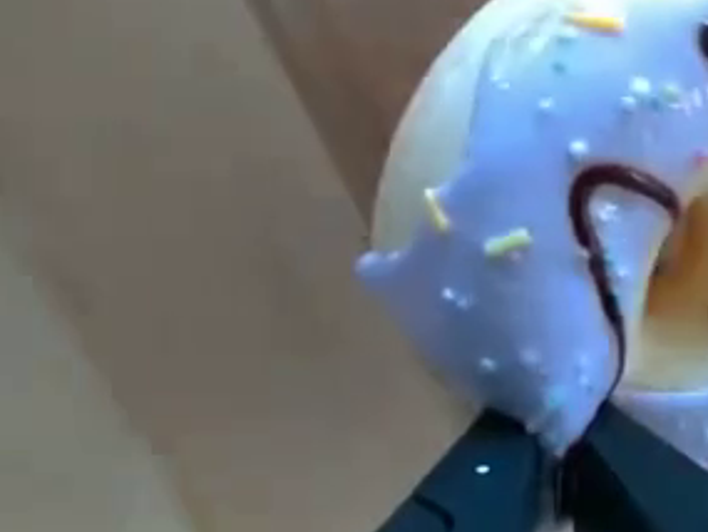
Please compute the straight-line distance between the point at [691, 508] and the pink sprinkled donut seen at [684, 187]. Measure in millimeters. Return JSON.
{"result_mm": 39}
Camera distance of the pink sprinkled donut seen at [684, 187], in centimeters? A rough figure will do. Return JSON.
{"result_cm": 9}
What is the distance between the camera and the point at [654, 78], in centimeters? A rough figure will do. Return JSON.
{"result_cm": 9}
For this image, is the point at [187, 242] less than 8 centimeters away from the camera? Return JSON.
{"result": false}
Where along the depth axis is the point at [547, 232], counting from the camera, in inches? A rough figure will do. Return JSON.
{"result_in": 3}
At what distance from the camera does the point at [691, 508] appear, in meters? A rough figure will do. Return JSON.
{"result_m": 0.07}
